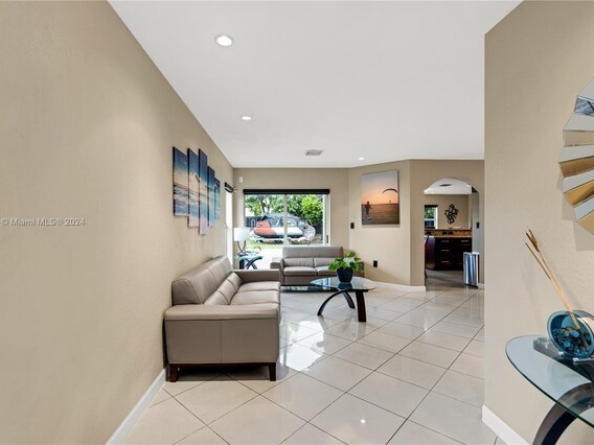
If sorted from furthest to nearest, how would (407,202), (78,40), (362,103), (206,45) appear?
(407,202), (362,103), (206,45), (78,40)

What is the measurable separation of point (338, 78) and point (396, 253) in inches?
163

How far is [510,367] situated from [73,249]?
7.99 feet

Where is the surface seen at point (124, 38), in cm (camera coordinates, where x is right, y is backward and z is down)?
(-110, -176, -118)

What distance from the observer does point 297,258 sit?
20.0 ft

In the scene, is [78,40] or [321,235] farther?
[321,235]

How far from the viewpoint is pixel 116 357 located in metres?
1.63

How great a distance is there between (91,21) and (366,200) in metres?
5.39

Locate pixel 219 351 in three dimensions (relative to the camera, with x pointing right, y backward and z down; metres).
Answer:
(-0.64, -2.32, 1.06)

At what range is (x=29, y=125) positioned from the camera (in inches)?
41.1

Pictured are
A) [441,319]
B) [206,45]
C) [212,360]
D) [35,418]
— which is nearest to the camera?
[35,418]

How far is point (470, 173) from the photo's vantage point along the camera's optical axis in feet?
18.9

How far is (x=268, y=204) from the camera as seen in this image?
21.7 ft

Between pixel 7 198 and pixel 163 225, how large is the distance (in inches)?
55.7

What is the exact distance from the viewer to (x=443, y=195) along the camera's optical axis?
33.3ft

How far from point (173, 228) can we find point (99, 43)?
1.49 m

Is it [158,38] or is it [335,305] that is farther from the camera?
[335,305]

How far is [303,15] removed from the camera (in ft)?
5.60

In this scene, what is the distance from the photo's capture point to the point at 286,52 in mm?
2074

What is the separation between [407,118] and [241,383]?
3335 millimetres

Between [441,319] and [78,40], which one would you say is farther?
[441,319]

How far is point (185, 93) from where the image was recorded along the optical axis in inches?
107

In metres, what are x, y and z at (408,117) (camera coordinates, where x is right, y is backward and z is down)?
(1.32, -3.43, -1.25)
